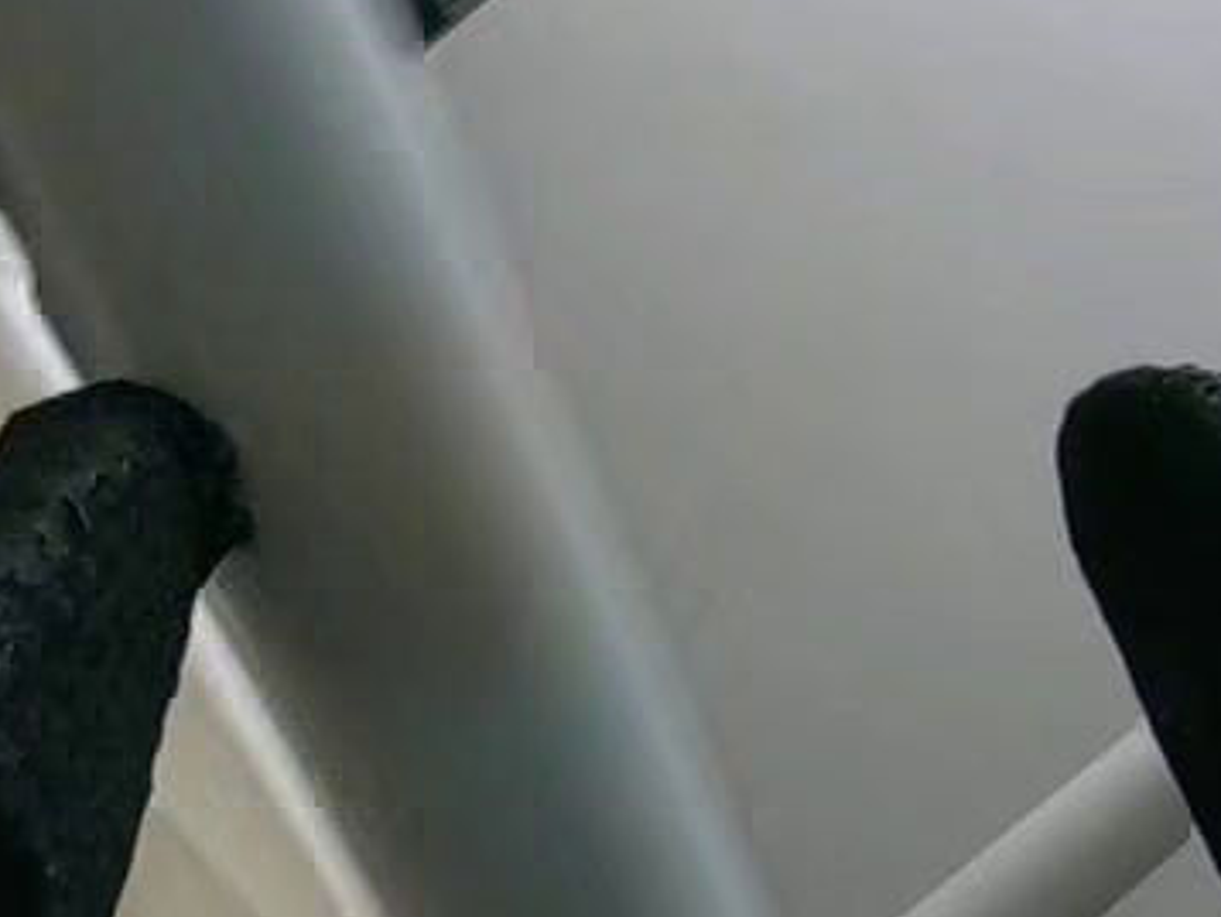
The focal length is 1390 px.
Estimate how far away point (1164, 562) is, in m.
0.09
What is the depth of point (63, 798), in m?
0.07
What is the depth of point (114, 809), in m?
0.07
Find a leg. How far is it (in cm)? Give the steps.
Position in the image: (227, 244)
Endpoints: (134, 372), (467, 204)
Span in pixels = sqrt((467 - 134)^2 + (372 - 204)^2) = 373 px
Real span: about 2.6 cm
Depth = focal length * real span / span in pixels = 1390 * 2.6 / 373 = 9.7 cm
